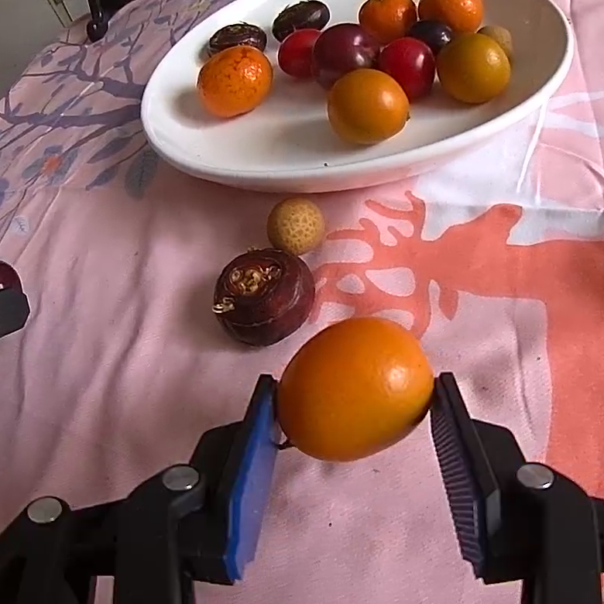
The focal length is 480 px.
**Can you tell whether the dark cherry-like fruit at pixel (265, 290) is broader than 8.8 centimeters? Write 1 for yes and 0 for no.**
0

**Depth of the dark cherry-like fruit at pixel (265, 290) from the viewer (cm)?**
The dark cherry-like fruit at pixel (265, 290) sits about 17.5 centimeters away.

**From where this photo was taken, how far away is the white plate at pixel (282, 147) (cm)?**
The white plate at pixel (282, 147) sits about 24.1 centimeters away.

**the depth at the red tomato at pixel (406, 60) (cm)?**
That's 22.7 centimeters.

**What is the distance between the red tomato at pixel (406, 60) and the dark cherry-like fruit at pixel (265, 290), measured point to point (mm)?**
Roughly 139 millimeters.

